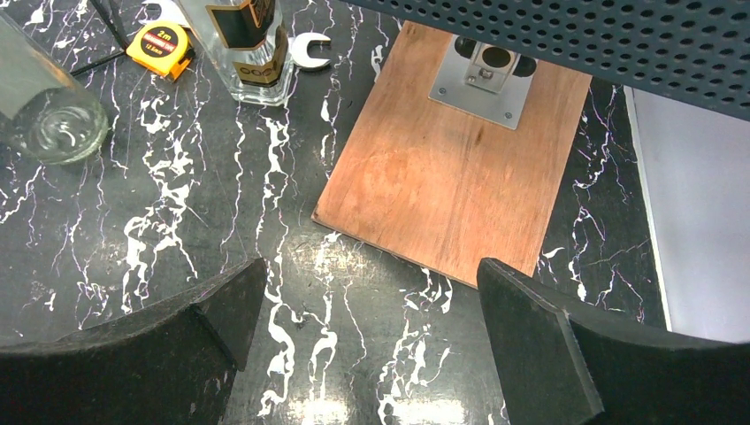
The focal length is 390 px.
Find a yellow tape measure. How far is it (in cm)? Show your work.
Location: (160, 49)
Edge pixels: (139, 32), (188, 63)
Size in pixels = sqrt((188 - 139)^2 + (63 - 32)^2) = 58 px
True size ≈ 5.9 cm
Distance from the camera = focal length * true size / size in pixels = 390 * 5.9 / 58 = 39.7 cm
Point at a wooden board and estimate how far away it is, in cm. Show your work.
Location: (441, 190)
Edge pixels: (354, 127), (557, 188)
Size in pixels = sqrt((557 - 354)^2 + (188 - 127)^2) = 212 px
True size ≈ 21.9 cm
Distance from the camera = focal length * true size / size in pixels = 390 * 21.9 / 212 = 40.3 cm
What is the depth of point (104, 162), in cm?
39.3
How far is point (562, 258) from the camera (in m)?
0.387
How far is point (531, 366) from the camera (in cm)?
10.0
